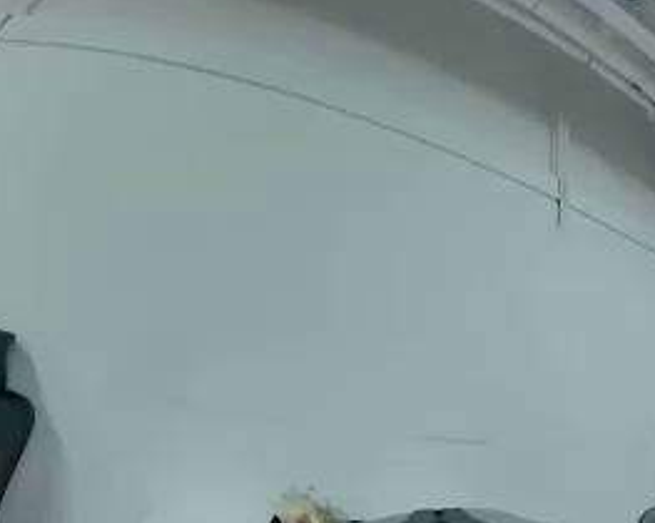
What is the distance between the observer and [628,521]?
1.07 m

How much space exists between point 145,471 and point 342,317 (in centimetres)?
75.4

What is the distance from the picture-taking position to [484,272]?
4.482ft

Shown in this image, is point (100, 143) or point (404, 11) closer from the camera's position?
point (100, 143)

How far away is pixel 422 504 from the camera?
1030 mm

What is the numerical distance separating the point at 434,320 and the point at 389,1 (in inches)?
66.15

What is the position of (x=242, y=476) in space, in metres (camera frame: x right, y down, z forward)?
(-0.273, 0.611, 1.004)

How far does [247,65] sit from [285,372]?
1.19 meters

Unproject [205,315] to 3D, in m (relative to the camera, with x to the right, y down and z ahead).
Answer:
(-0.373, 0.154, 1.154)

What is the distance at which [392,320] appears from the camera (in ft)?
4.07

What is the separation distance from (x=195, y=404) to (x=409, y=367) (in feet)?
2.23

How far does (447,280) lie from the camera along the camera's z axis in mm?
1326

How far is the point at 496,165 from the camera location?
155.9cm

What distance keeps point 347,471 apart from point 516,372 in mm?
732

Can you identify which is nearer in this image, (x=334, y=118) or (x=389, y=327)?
(x=389, y=327)

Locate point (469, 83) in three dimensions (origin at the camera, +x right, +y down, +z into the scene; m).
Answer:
(0.653, -0.905, 1.721)

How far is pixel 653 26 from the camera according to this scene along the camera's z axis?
160.9 cm

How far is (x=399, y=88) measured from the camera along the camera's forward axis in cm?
160.5

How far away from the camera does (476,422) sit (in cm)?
115.3

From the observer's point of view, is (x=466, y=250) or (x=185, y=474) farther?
(x=466, y=250)

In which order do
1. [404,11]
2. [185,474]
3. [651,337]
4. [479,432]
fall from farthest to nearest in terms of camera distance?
[404,11], [651,337], [479,432], [185,474]

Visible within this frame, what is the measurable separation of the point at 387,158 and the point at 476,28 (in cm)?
118.3

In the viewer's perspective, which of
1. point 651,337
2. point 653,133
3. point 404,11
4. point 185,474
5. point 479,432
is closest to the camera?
point 185,474
